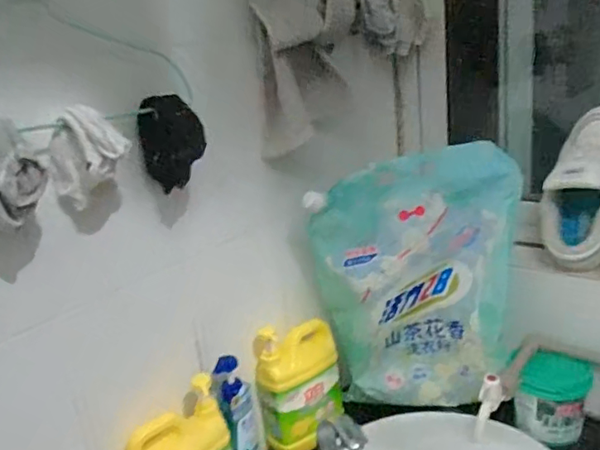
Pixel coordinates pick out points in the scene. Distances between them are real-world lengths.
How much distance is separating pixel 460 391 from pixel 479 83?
0.59m

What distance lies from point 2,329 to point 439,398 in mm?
752

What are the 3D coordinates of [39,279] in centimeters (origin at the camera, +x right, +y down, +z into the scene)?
(-31.3, 6.5, 64.5)

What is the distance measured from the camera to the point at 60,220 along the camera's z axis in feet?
2.11

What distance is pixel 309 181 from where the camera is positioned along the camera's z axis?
952mm

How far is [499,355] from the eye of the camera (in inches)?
38.68

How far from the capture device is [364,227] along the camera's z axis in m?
0.92

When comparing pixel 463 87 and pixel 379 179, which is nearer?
pixel 379 179

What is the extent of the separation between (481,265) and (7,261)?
741mm

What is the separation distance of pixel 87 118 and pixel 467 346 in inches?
29.63

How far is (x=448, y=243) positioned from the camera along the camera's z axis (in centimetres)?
95.7

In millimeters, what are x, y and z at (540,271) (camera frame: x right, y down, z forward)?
(403, 79, 929)

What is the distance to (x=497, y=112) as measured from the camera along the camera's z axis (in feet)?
3.51

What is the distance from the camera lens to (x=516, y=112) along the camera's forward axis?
104.9 centimetres

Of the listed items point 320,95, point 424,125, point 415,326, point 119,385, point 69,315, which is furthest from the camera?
point 424,125

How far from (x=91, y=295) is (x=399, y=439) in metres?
0.56

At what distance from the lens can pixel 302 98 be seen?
826 mm

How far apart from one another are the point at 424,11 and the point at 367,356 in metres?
0.65

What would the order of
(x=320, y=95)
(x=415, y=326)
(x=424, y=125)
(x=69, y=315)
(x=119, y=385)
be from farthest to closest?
1. (x=424, y=125)
2. (x=415, y=326)
3. (x=320, y=95)
4. (x=119, y=385)
5. (x=69, y=315)

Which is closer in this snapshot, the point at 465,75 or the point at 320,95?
the point at 320,95

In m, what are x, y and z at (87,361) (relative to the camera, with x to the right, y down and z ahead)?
(-0.285, 0.182, 0.723)

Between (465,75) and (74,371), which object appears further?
(465,75)

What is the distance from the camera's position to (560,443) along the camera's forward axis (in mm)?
922
